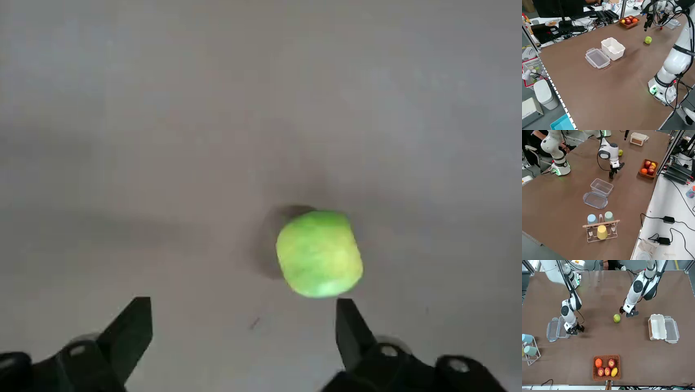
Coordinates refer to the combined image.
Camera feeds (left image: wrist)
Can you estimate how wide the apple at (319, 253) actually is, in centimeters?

roughly 7 centimeters

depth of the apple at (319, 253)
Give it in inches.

The camera is 11 inches from the apple at (319, 253).

